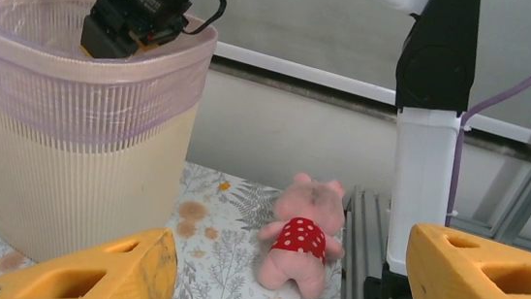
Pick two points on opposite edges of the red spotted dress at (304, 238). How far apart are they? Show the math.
Physical span ~ 6.6 cm
Endpoints: (281, 231), (325, 244)
Apparent span = sqrt((325 - 281)**2 + (244 - 231)**2) = 46 px
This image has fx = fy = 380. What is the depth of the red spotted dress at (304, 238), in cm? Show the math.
Depth = focal length * physical span / apparent span = 380 * 6.6 / 46 = 54.5 cm
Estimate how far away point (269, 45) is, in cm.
74.2
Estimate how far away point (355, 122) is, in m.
0.791
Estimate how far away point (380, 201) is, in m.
0.773
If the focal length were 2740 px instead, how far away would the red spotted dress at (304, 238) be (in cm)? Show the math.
Depth = focal length * physical span / apparent span = 2740 * 6.6 / 46 = 393.1 cm
